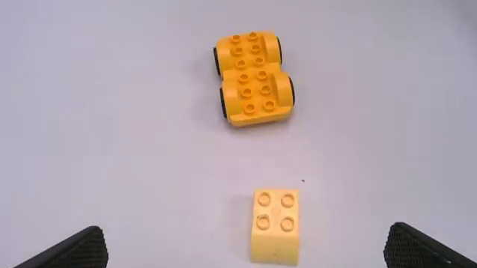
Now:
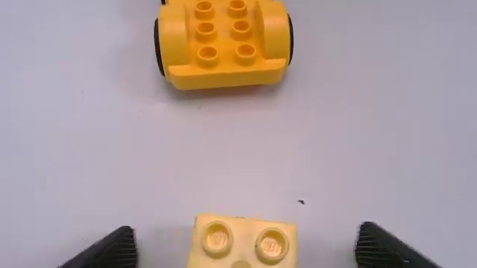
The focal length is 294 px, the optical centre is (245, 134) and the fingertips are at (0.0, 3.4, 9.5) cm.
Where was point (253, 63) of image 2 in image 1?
[273, 110]
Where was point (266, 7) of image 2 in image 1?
[277, 77]
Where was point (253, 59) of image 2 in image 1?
[273, 109]
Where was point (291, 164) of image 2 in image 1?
[297, 161]
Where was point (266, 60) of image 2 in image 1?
[280, 107]
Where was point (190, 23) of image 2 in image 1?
[238, 90]
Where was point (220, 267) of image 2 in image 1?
[267, 209]
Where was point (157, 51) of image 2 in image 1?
[223, 107]
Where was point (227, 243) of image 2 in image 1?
[268, 200]
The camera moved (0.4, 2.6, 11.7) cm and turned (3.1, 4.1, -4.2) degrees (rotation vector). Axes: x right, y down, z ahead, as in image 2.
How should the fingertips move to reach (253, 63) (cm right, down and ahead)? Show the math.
Match in image 1: (273, 110)
Lens distortion: small
Without the rotation = (273, 110) rotated by (-3.1, -4.1, 4.2) degrees = (253, 127)
Shift in y = 127 − 63 = 64 px
Pixels from centre = 127 − 134 = -7 px
Depth = (focal length × move down − pixels from centre × move ahead) ÷ shift = (294 × 2.6 − (-7) × 11.7) ÷ 64 = (764.4 − (-81.9)) ÷ 64 = 846.3 ÷ 64 = 13.2 cm
Right of the camera = (x − centre x) × depth ÷ focal length = (253 − 245) × 13.2 ÷ 294 = 0.4 cm
Down from the camera = (y − centre y) × depth ÷ focal length = (63 − 134) × 13.2 ÷ 294 = -3.2 cm
Offset = (right, down, depth) − fingertips = (0.4, -3.2, 13.2) − (0.0, 3.4, 9.5) = (0.4, -6.6, 3.7) cm
Would closing now pinch that exact spot? no
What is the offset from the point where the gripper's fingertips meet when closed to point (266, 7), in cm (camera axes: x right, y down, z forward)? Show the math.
Match in image 1: (277, 77)
Lens distortion: small
Without the rotation = (277, 77) rotated by (-3.1, -4.1, 4.2) degrees = (259, 95)
Shift in y = 95 − 7 = 88 px
Pixels from centre = 95 − 134 = -39 px
Depth = (focal length × move down − pixels from centre × move ahead) ÷ shift = (294 × 2.6 − (-39) × 11.7) ÷ 88 = (764.4 − (-456.3)) ÷ 88 = 1220.7 ÷ 88 = 13.9 cm
Right of the camera = (x − centre x) × depth ÷ focal length = (266 − 245) × 13.9 ÷ 294 = 1.0 cm
Down from the camera = (y − centre y) × depth ÷ focal length = (7 − 134) × 13.9 ÷ 294 = -6.0 cm
Offset = (right, down, depth) − fingertips = (1.0, -6.0, 13.9) − (0.0, 3.4, 9.5) = (1.0, -9.4, 4.4) cm
Would closing now pinch that exact spot? no
